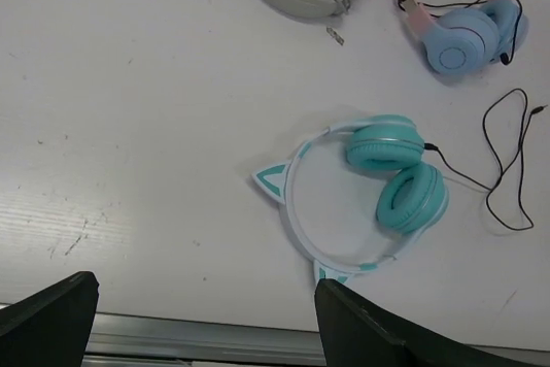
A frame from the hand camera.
the headphones @ (386, 141) depth (from camera) = 453 mm
the headphones @ (386, 141) span across = 179 mm
the ear cup @ (411, 202) physical width = 83 mm
